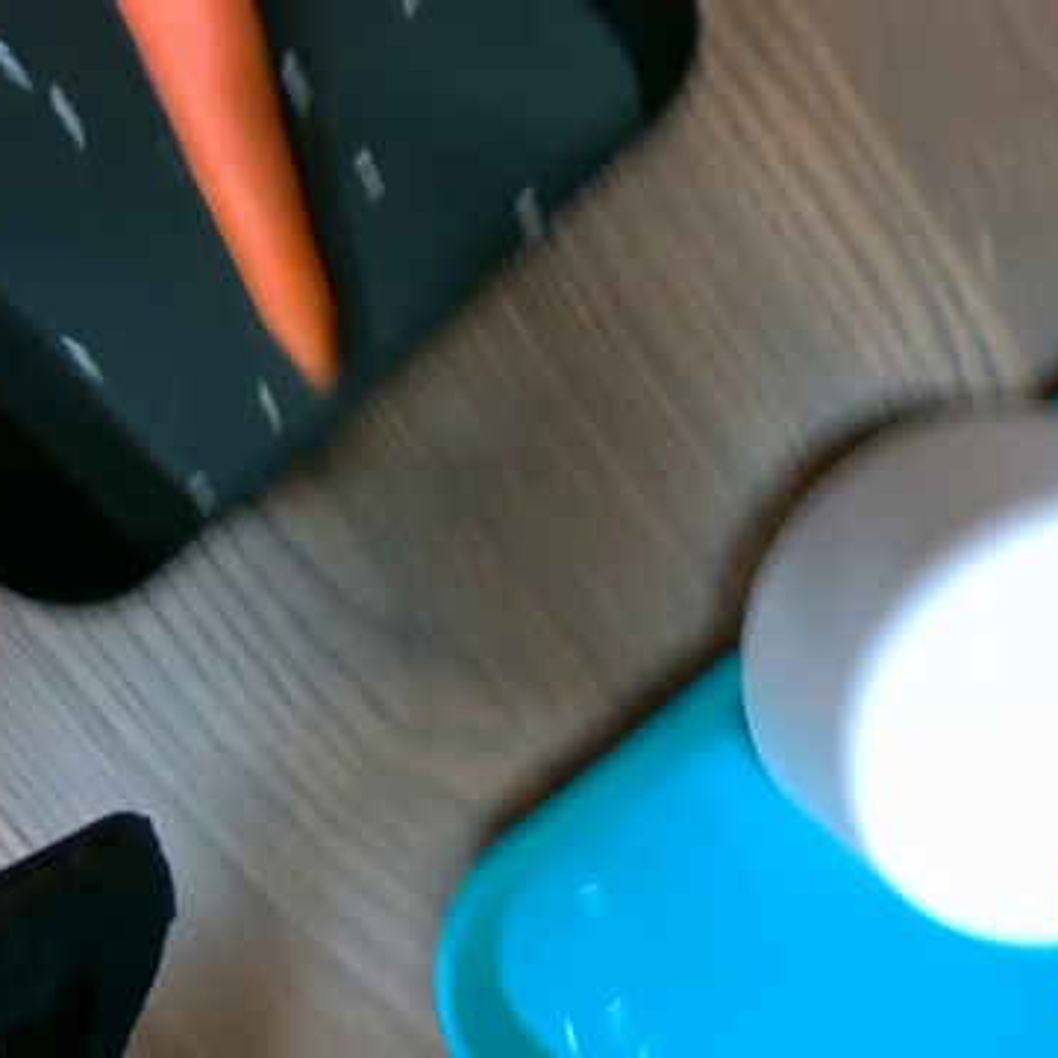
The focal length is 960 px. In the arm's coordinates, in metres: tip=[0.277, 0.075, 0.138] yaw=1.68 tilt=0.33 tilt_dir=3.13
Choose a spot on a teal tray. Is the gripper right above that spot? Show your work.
Teal tray: at (668, 930)
Going straight down, the gripper lands at: (596, 590)
Gap right in the image ≈ 0.019 m
Gap up in the image ≈ -0.091 m
Image right, in the arm's axes = (cos(yaw), sin(yaw)) = (cos(1.68), sin(1.68)) = (-0.109, 0.994)
Image up, in the arm's axes = (-sin(yaw), cos(yaw)) = (-0.994, -0.109)
Move = gap right × image right + gap up × image up = 0.019 × (-0.109, 0.994) + (-0.091) × (-0.994, -0.109) = (0.088, 0.029) m
New position = tip + move = (0.277, 0.075) + (0.088, 0.029) = (0.365, 0.104) m
Distance to move = √(0.088² + 0.029²) = 0.093 m
Lined up (within 0.02 m)? 0.093 ≥ 0.02, so no
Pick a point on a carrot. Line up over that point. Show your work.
Carrot: at (218, 130)
Going straight down, the gripper lands at: (596, 590)
Gap right in the image ≈ -0.080 m
Gap up in the image ≈ 0.102 m
Image right, in the arm's axes = (cos(yaw), sin(yaw)) = (cos(1.68), sin(1.68)) = (-0.109, 0.994)
Image up, in the arm's axes = (-sin(yaw), cos(yaw)) = (-0.994, -0.109)
Move = gap right × image right + gap up × image up = -0.080 × (-0.109, 0.994) + 0.102 × (-0.994, -0.109) = (-0.093, -0.091) m
New position = tip + move = (0.277, 0.075) + (-0.093, -0.091) = (0.184, -0.016) m
Distance to move = √((-0.093)² + (-0.091)²) = 0.130 m
Lined up already (within 0.02 m)? 0.130 ≥ 0.02, so no
